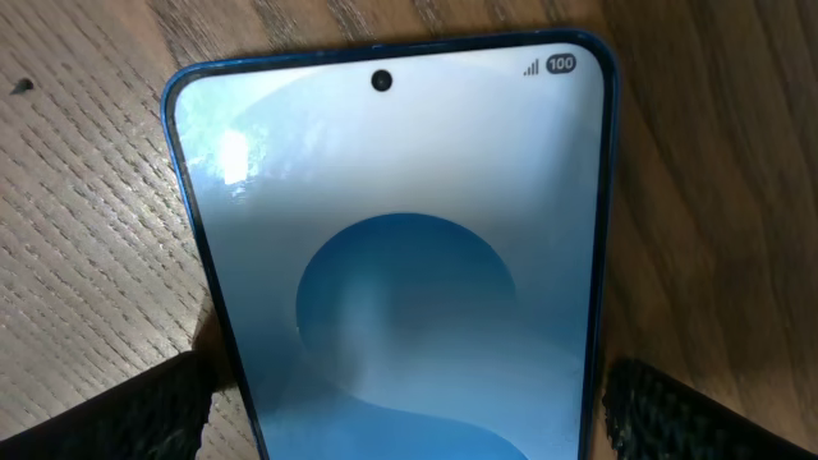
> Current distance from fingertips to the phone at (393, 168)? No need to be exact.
5 centimeters
